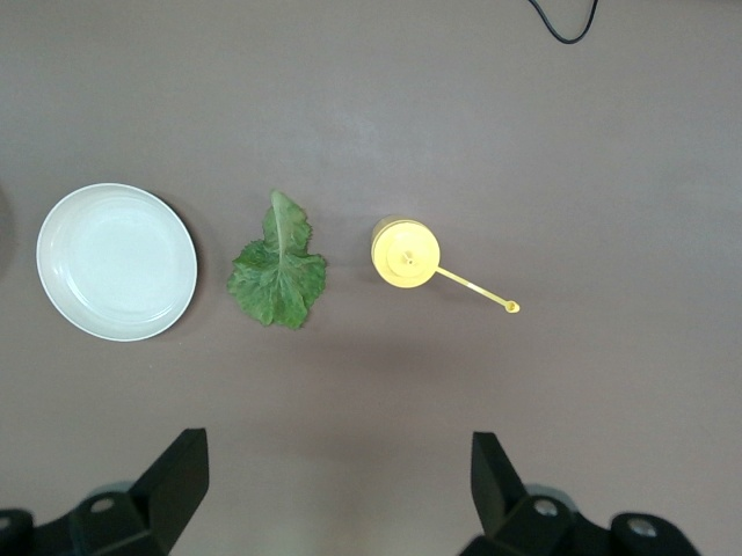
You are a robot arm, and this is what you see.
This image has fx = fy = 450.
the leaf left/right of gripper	Left.
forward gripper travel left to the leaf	40.5 centimetres.
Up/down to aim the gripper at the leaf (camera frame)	Up.
